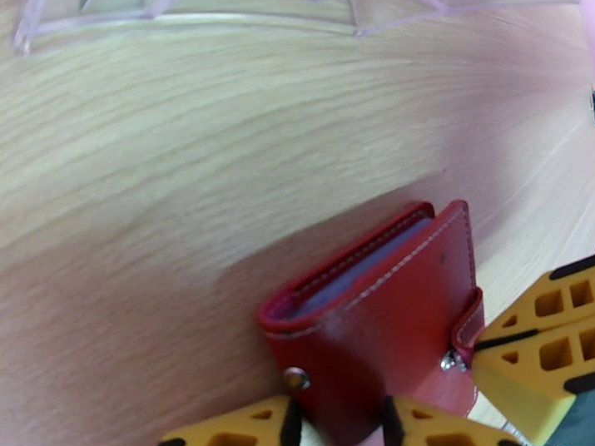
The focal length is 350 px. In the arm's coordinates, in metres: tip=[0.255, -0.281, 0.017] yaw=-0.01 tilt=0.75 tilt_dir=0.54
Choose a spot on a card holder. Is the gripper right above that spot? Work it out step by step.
Card holder: at (364, 327)
Spot straight below the gripper: (343, 407)
Offset right in the picture ≈ 0.001 m
Offset up in the picture ≈ 0.027 m
Picture right, in the arm's axes = (cos(yaw), sin(yaw)) = (cos(-0.01), sin(-0.01)) = (1.000, -0.010)
Picture up, in the arm's axes = (-sin(yaw), cos(yaw)) = (0.010, 1.000)
Move = offset right × picture right + offset up × picture up = 0.001 × (1.000, -0.010) + 0.027 × (0.010, 1.000) = (0.001, 0.027) m
Target = tip + move = (0.255, -0.281) + (0.001, 0.027) = (0.256, -0.254) m
Distance to move = √(0.001² + 0.027²) = 0.027 m
Lined up (within 0.02 m)? 0.027 ≥ 0.02, so no
